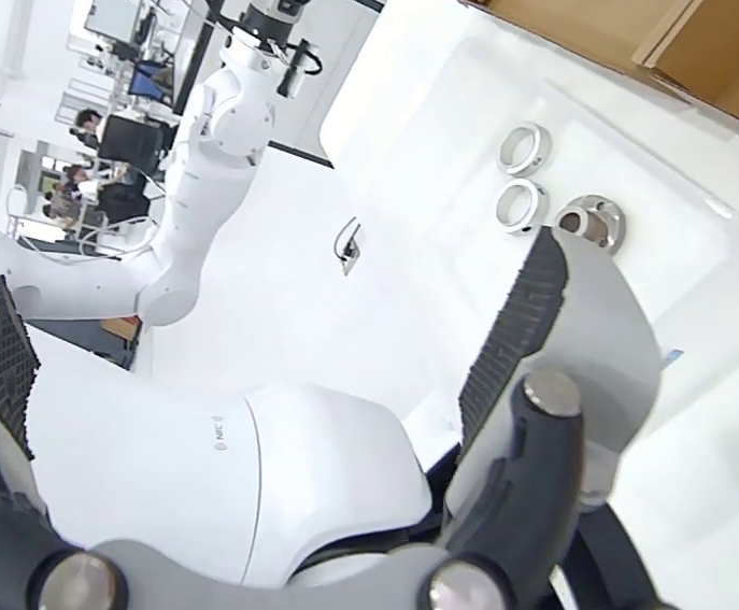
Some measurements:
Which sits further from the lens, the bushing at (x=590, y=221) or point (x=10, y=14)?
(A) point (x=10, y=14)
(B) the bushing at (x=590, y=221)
A
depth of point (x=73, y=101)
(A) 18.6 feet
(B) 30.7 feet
A
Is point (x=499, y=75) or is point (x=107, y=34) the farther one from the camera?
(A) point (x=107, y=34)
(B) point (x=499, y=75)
A
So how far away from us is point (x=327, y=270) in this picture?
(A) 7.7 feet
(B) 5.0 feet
A
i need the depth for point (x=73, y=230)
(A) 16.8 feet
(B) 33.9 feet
A
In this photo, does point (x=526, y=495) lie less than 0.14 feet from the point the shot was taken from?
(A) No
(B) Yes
A
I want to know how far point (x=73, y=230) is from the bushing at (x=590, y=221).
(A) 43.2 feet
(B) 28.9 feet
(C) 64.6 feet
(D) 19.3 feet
D
